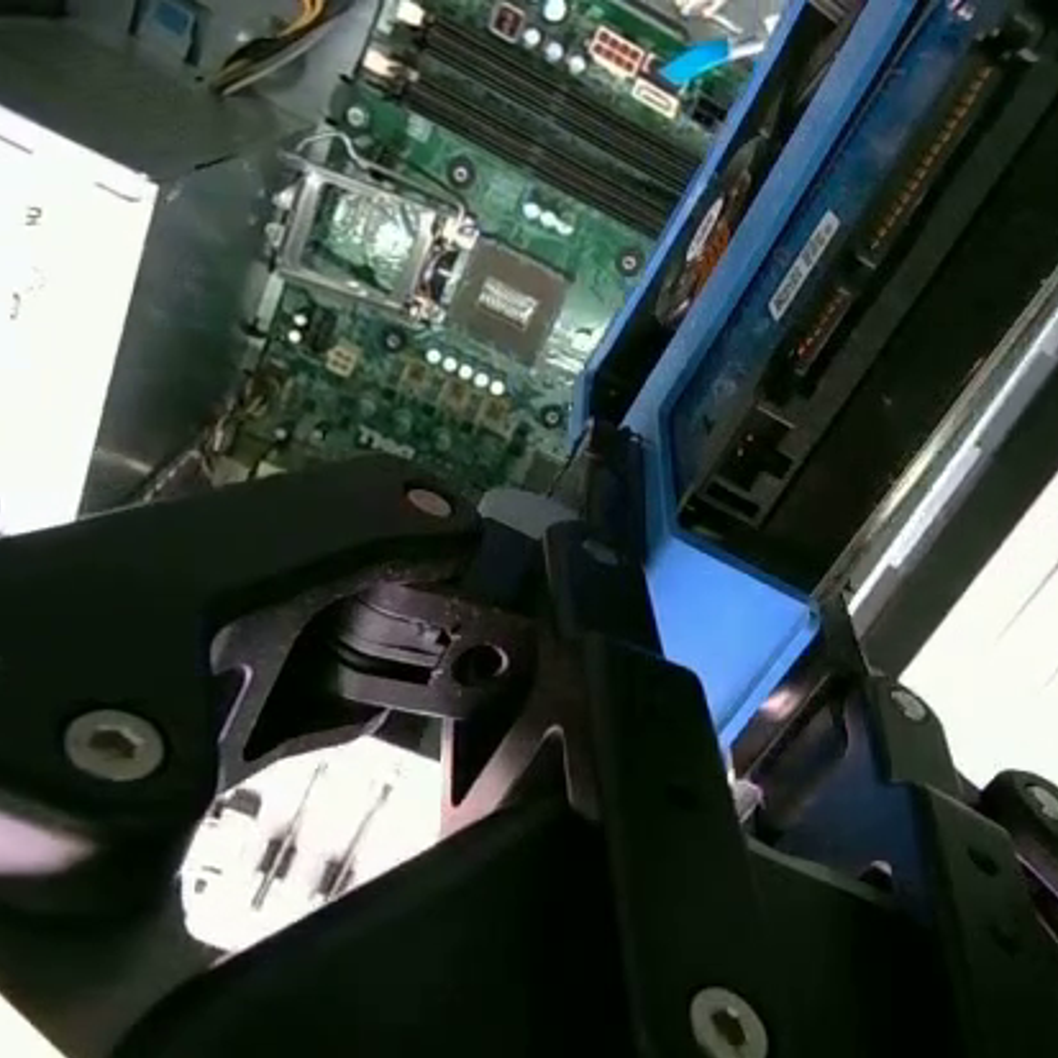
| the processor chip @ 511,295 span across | 4.1 cm |
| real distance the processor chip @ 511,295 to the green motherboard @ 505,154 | 5.4 cm |
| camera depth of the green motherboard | 38.7 cm |
